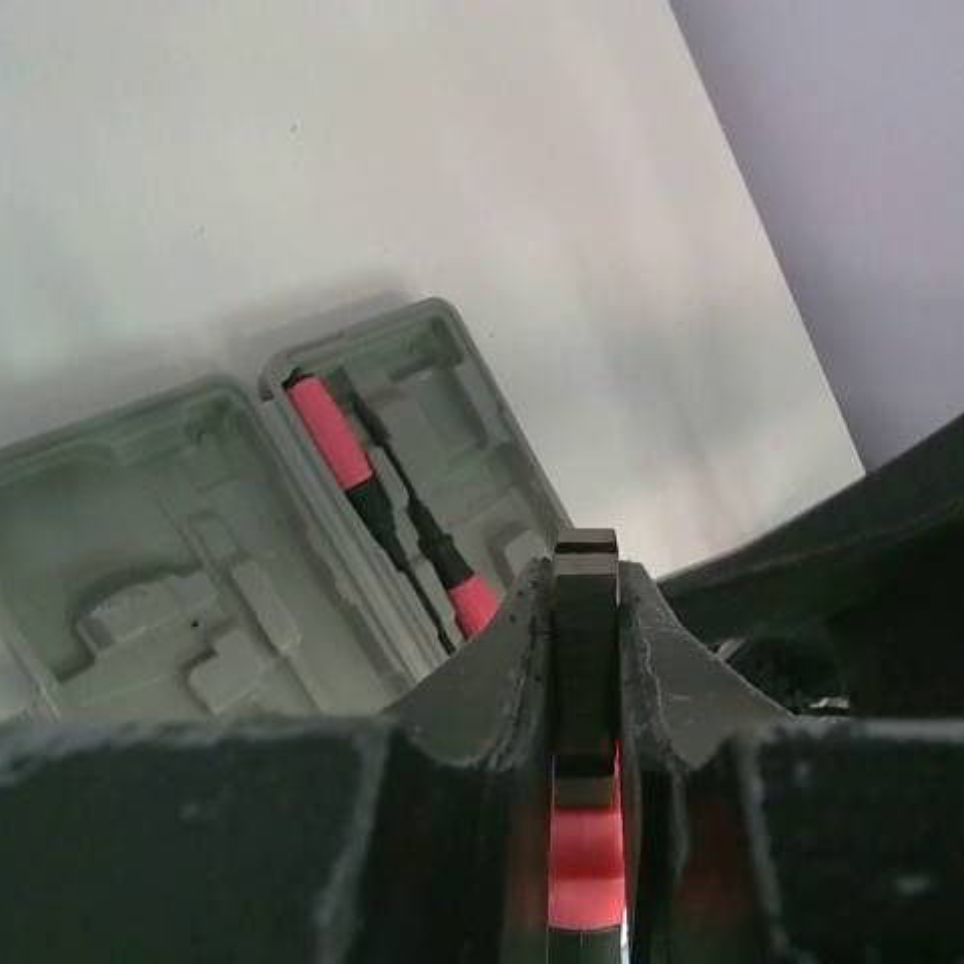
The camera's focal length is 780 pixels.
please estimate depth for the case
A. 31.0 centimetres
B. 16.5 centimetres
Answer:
A
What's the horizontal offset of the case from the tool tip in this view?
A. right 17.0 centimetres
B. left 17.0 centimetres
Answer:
B
